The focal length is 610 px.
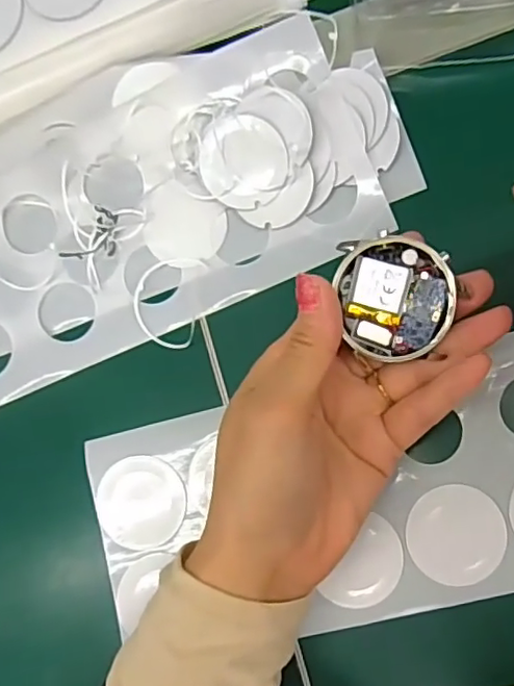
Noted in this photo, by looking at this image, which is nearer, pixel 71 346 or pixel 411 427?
pixel 411 427

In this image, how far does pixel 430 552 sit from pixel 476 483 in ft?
0.120

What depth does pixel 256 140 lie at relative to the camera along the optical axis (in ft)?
0.969

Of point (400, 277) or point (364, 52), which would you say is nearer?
point (400, 277)

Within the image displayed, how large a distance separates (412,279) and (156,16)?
0.180 meters

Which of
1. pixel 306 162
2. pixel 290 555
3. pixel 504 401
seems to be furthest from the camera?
pixel 306 162

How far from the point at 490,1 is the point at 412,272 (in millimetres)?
152

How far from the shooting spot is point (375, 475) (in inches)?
9.16

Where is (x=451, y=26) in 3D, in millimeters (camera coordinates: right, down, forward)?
(94, -145, 288)

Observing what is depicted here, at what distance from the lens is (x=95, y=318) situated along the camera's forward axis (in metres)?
0.315

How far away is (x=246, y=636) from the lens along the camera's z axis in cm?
21.0

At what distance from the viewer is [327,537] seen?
222mm

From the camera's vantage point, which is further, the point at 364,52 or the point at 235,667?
the point at 364,52

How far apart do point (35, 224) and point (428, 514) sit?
23.5 cm

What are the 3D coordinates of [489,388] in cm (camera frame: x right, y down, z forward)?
(10.5, 2.1, 25.4)

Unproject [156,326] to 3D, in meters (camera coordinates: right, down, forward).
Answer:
(-0.044, -0.005, 0.307)

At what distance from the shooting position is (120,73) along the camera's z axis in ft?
1.067

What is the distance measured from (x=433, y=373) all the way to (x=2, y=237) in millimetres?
226

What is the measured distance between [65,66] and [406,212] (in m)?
0.175

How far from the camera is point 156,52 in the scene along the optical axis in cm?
32.4

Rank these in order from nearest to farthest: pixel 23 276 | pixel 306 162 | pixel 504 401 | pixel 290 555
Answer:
pixel 290 555 → pixel 504 401 → pixel 306 162 → pixel 23 276

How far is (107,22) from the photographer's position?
12.05 inches

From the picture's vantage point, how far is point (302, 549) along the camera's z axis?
0.704 feet
